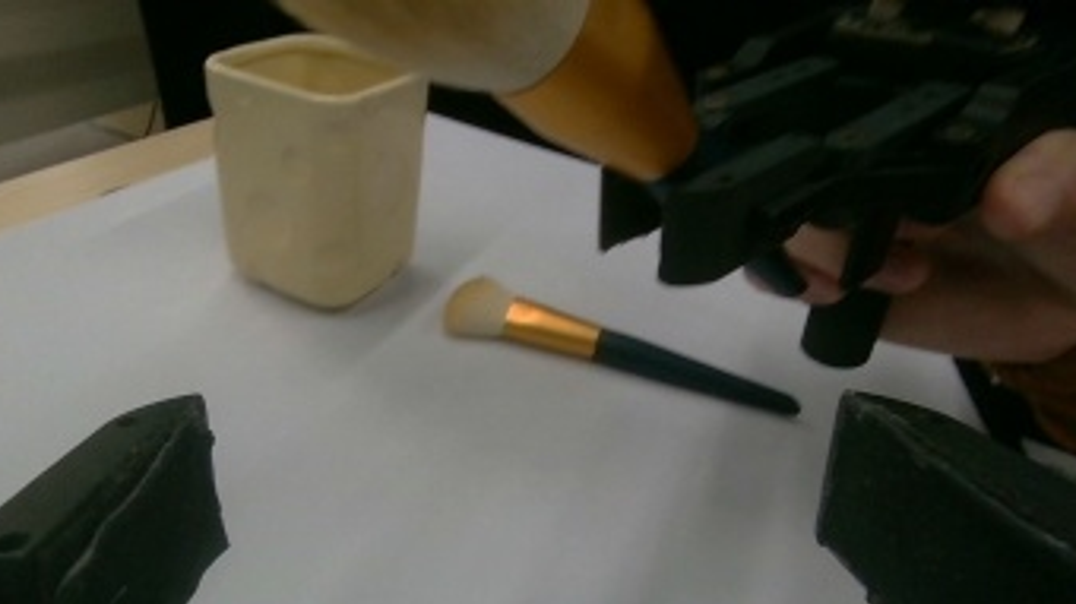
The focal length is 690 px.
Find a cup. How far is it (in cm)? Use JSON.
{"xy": [318, 109], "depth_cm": 27.8}
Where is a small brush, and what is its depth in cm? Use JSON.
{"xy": [488, 314], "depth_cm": 33.7}
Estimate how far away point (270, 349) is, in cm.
32.2
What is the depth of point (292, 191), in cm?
30.5
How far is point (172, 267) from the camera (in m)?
0.367
